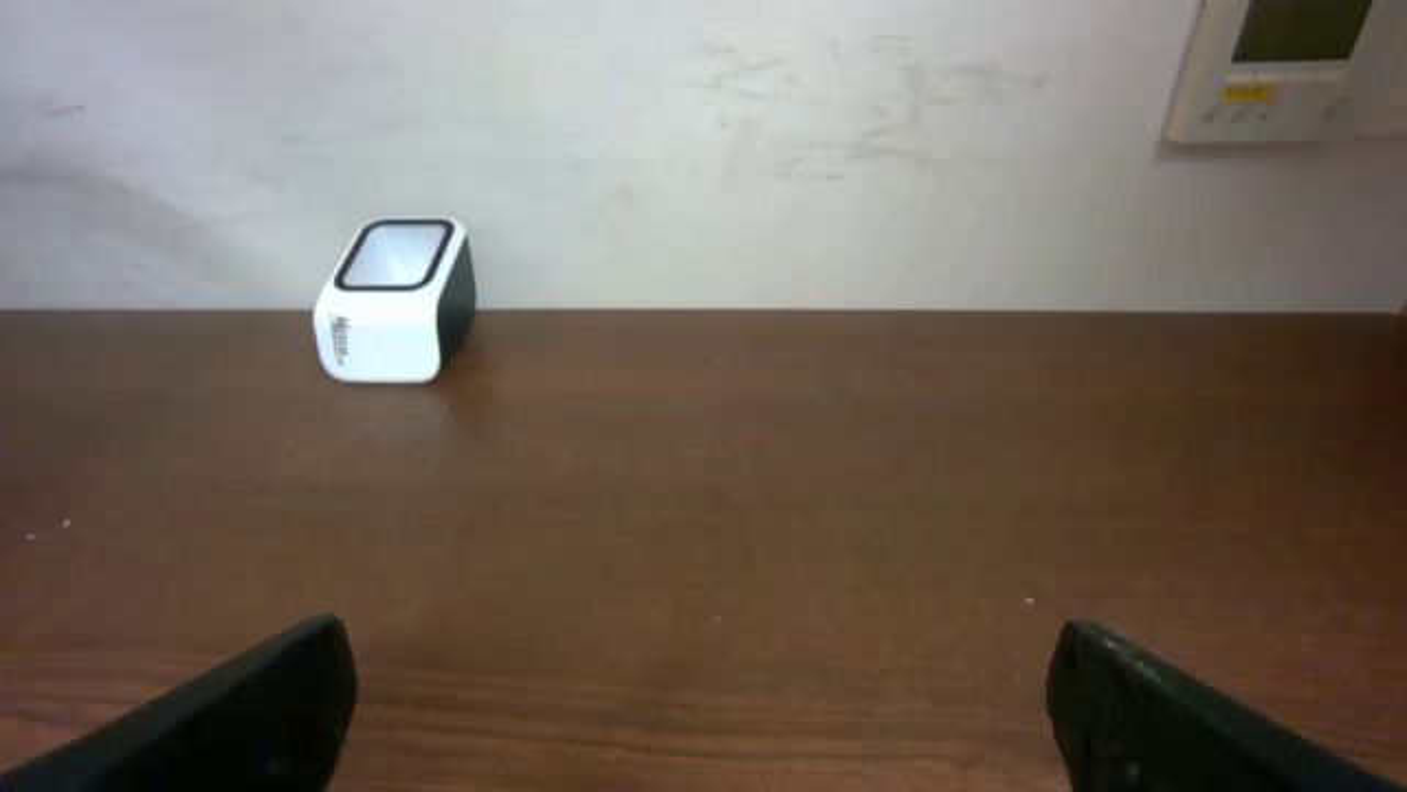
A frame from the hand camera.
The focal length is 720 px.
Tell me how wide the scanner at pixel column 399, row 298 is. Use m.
0.119
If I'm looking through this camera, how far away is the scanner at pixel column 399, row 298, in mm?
499
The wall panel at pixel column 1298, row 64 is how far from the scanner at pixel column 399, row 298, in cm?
65.8
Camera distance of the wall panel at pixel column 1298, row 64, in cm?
50.3
